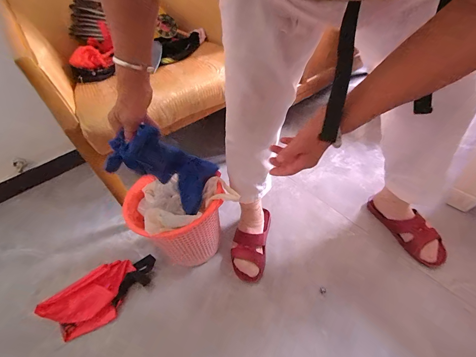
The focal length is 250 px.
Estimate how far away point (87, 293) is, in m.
0.651
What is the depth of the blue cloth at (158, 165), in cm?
56.6
